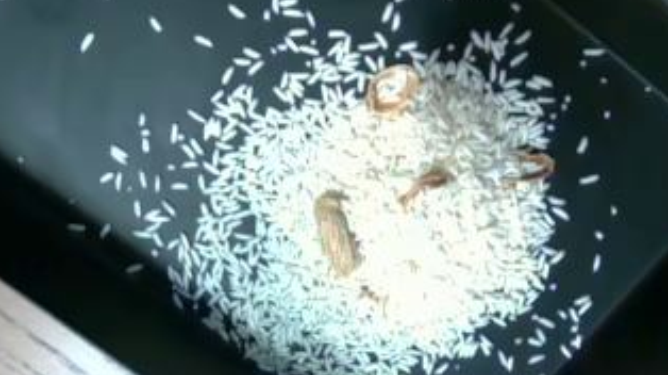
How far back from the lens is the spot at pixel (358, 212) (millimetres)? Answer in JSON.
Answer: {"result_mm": 243}
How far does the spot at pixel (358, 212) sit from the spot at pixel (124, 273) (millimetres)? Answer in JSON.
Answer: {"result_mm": 91}
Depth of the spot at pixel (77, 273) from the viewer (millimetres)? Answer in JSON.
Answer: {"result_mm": 246}
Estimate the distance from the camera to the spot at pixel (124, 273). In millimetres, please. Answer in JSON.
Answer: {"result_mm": 255}
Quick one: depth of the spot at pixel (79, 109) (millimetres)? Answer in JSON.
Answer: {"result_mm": 246}
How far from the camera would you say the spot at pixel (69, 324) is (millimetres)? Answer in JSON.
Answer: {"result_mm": 218}
